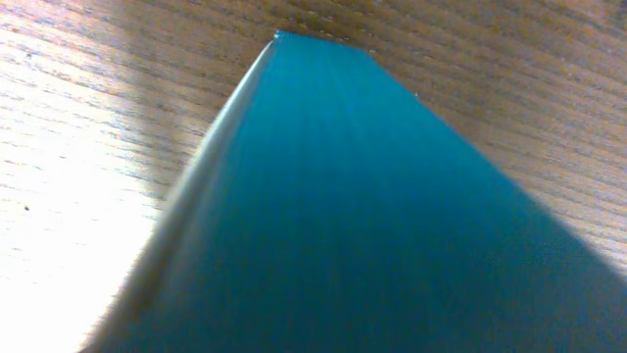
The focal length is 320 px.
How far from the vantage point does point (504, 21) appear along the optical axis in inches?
2.82

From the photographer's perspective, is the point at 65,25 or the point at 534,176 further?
the point at 534,176

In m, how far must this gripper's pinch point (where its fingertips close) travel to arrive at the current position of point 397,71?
0.065

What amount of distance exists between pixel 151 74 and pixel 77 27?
1.7 cm

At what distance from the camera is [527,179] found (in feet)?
0.303

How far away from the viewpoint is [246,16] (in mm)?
69

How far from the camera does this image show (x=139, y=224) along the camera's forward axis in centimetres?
9.4

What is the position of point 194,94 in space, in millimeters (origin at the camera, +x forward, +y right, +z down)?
(76, -29, -20)

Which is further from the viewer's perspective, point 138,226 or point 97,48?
point 138,226

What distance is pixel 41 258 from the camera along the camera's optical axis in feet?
0.321

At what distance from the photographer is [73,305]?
0.108 metres

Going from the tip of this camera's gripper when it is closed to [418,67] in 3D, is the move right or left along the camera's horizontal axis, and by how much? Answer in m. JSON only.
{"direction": "right", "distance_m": 0.025}

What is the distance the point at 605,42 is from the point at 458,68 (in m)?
0.035

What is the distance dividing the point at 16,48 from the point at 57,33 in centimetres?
1.0

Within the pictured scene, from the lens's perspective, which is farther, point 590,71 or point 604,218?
point 604,218

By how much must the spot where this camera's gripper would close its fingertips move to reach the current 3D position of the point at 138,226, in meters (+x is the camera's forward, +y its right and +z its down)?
(-0.001, -0.052, -0.019)

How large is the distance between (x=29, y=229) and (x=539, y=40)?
0.146 meters

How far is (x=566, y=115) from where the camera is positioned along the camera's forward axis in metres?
0.083

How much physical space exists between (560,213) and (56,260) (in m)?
0.159

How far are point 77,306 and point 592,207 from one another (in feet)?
0.567

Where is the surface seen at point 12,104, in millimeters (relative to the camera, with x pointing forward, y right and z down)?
(76, -73, -17)

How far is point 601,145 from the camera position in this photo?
8.8 centimetres

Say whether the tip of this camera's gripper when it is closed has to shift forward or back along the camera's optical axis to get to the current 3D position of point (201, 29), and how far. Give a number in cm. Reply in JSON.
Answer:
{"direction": "back", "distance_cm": 2.6}

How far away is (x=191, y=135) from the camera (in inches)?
3.20

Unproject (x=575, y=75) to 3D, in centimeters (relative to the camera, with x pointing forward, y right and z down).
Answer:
(7.8, 6.4, -2.5)
